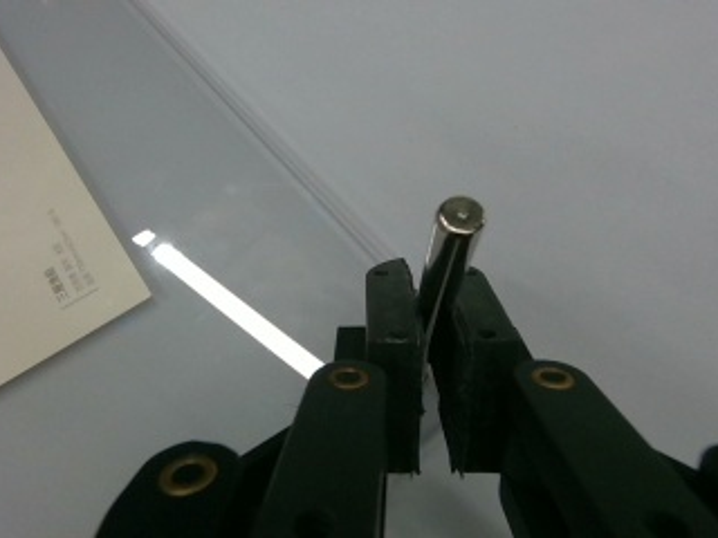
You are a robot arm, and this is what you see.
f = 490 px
### The surface at x=124, y=113 — depth? Give it in inches.
6.3 inches

### The surface at x=196, y=362 — depth? Give it in inches.
4.7 inches

### The surface at x=674, y=223 — depth? Give it in inches.
5.5 inches

### The surface at x=321, y=57 — depth? Give it in inches.
6.8 inches

### The surface at x=308, y=142 — depth? Give it in inches.
6.1 inches

### The surface at x=667, y=303 — depth? Give it in inches.
5.0 inches

